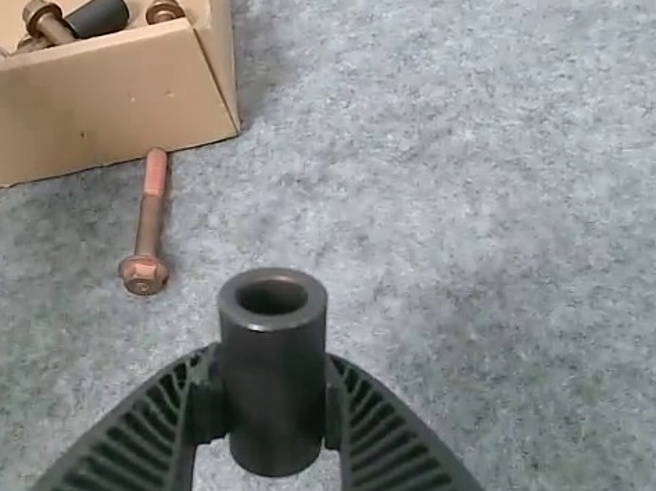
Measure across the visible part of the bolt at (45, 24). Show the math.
Physical size ≈ 1.8 cm
Opposite edges: (29, 33), (61, 16)
Apparent size = √((61 − 29)² + (33 − 16)²) = 36 px
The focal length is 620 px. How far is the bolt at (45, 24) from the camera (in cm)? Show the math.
Depth = focal length × physical size / apparent size = 620 × 1.8 / 36 = 31.0 cm
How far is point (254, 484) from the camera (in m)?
0.22
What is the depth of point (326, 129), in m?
0.29
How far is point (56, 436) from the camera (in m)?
0.24
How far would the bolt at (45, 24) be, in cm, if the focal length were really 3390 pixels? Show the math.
Depth = focal length × physical size / apparent size = 3390 × 1.8 / 36 = 169.5 cm
